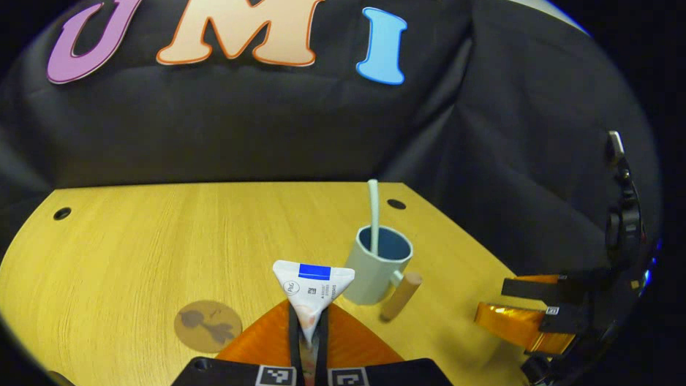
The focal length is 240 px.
**Question:** Estimate the camera's range to the spot located at [312, 289]. (Unit: centimeters) Format: JSON
**Answer:** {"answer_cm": 11.7}

**Question:** Estimate how far from the lens the wooden tabletop located at [138, 254] is. (Unit: centimeters) Format: JSON
**Answer:** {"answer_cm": 24.7}

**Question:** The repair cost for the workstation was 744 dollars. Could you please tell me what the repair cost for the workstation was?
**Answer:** The repair cost was 744 dollars.

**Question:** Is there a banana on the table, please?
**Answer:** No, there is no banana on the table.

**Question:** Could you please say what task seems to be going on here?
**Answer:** It seems that a white item is being picked up or moved near a mug on a table.

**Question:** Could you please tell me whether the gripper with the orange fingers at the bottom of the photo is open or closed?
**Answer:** The gripper is closed on a white item.

